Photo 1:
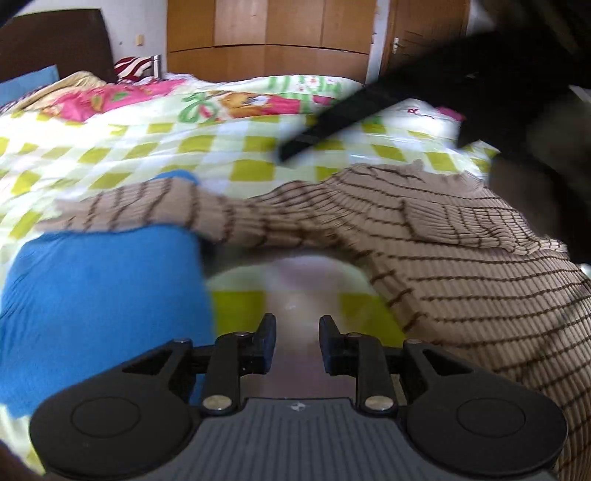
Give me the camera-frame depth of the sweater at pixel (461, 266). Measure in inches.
9.6
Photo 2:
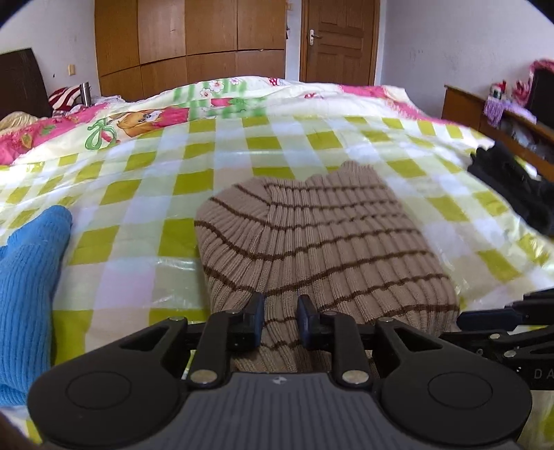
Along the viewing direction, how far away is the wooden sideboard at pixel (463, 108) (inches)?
42.1
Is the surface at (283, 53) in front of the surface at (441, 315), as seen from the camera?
No.
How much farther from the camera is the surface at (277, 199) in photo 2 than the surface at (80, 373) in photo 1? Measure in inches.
5.2
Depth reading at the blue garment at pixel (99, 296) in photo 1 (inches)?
5.1
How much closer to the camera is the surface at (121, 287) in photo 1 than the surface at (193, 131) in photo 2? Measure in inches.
13.3
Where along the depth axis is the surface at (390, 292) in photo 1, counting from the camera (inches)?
8.4
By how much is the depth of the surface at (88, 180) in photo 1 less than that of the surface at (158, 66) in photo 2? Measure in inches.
50.4
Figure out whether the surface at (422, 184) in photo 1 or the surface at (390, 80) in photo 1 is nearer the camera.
surface at (390, 80) in photo 1
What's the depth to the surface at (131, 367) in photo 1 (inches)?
2.8
